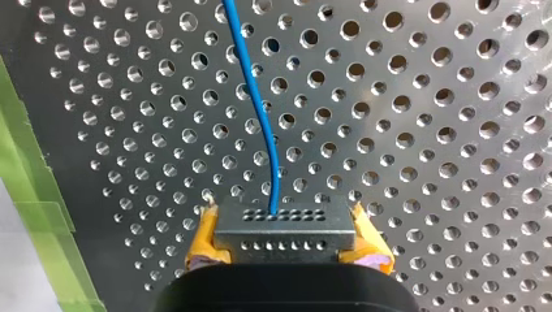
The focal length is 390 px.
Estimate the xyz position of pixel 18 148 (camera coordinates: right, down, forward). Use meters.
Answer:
(-0.171, -0.012, 0.260)

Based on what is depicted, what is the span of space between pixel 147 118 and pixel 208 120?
38mm

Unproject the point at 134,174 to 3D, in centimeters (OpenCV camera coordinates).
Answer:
(-9.1, 0.5, 25.1)

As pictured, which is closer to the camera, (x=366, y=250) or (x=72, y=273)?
(x=366, y=250)

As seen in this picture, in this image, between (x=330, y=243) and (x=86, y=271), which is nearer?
(x=330, y=243)

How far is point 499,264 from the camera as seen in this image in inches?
8.98

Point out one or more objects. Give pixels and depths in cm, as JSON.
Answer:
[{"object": "grey connector", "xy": [281, 228], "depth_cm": 11.4}]

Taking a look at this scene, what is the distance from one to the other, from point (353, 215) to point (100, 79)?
17.6 cm

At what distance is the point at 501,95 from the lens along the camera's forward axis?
18.9cm

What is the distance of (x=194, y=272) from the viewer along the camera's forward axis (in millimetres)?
84

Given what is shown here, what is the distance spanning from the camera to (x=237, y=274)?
8.2 cm

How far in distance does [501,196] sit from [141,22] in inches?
8.39

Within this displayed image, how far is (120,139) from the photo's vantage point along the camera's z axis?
0.793 ft

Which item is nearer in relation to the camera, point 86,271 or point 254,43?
point 254,43

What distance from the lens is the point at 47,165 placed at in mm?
261

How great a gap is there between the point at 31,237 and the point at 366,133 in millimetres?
256

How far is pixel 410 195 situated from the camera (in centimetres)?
22.0

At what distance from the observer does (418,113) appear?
0.656 feet
